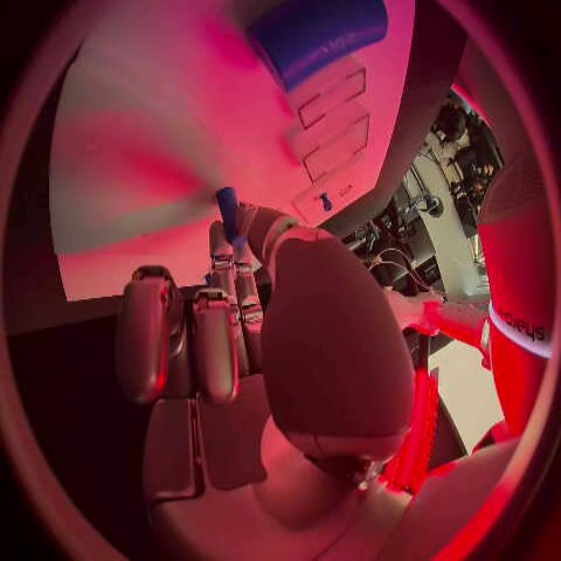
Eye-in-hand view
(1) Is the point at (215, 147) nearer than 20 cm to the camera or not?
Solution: Yes.
